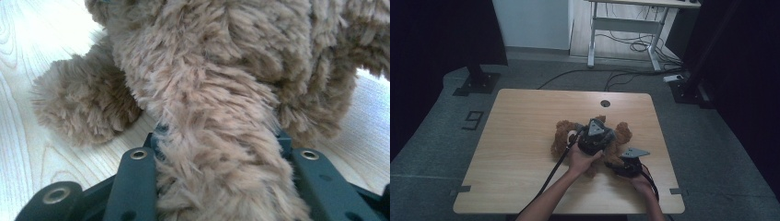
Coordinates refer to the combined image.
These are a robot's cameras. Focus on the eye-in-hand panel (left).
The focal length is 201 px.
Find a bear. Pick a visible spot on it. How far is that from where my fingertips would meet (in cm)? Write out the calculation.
Where the fingertips would meet: at (210, 122), depth ≈ 11.2 cm
Bear: at (211, 92), depth ≈ 7.1 cm
Forward = object depth − fingertip depth = 7.1 − 11.2 = -4.1 cm
Right of the fingertips ≈ -0.3 cm
Down from the fingertips ≈ -1.3 cm
Straight-line distance = √(forward² + right² + down²) = √((-4.1)² + (-0.3)² + (-1.3)²) = 4.3 cm
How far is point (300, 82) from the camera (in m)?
0.077
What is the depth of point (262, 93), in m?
0.075
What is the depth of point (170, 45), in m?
0.077
